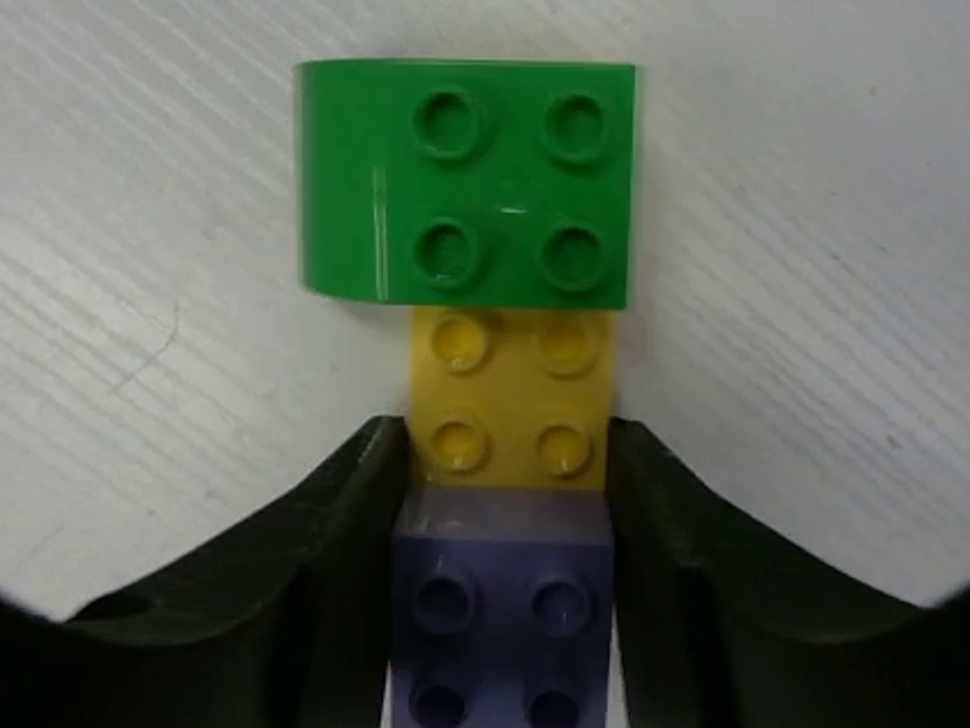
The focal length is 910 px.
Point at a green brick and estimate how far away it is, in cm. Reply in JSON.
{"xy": [460, 181], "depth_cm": 11.5}
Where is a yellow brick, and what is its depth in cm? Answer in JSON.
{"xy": [513, 384], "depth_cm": 13.6}
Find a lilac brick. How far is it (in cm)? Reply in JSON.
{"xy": [502, 569], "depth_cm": 12.2}
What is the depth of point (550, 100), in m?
0.11
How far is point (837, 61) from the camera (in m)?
0.14
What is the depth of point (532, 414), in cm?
13.7
